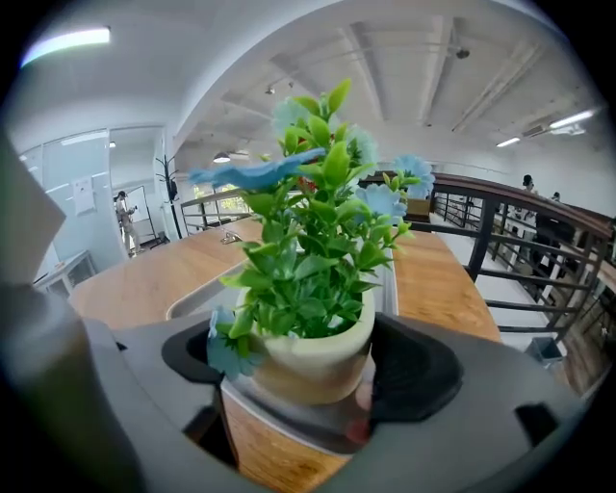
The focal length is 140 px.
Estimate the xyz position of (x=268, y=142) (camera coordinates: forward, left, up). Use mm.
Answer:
(5574, 1701, 4432)

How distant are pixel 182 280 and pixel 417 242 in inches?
25.86

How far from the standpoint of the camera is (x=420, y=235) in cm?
45.1

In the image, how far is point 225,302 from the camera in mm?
196

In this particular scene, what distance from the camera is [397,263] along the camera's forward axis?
0.29 meters

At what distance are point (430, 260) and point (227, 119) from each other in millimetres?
5667

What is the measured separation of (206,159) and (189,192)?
1424 millimetres

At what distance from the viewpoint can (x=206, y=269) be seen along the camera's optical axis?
0.32 m

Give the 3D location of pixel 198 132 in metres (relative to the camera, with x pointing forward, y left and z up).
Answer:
(3.381, 3.503, 3.570)

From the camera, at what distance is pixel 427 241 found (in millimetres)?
398

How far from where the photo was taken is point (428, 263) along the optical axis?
0.924 ft

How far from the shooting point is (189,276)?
28.6 cm

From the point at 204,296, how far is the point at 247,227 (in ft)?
1.68

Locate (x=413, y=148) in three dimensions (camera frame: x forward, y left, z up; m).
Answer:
(4.594, -4.432, 3.876)

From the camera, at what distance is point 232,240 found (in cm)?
48.9

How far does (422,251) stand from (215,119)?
5592mm

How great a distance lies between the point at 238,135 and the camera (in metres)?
4.46
